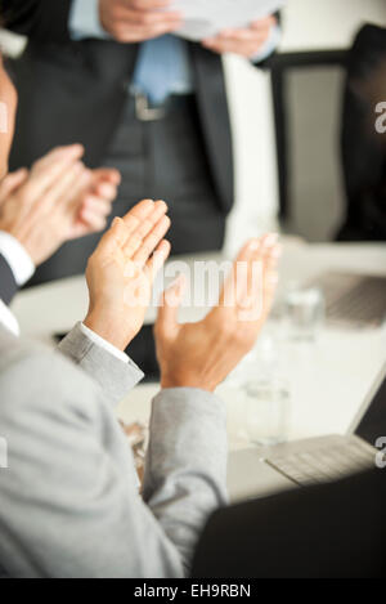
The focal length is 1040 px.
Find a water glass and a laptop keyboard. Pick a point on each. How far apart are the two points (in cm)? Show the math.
Water glass: at (268, 411), depth ≈ 163.2 cm
Laptop keyboard: at (324, 462), depth ≈ 141.8 cm
Gap across the image ≈ 7.8 cm
Depth gap = 163.2 − 141.8 = 21.4 cm
Distance = √(gap across the image² + depth gap²) = √(7.8² + 21.4²) = 22.8 cm
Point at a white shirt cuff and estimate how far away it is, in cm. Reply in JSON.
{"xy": [104, 344], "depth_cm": 130.8}
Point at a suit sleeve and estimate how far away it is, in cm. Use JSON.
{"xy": [102, 366], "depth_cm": 129.3}
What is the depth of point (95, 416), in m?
1.088
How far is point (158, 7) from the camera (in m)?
1.955
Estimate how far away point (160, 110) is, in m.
2.261
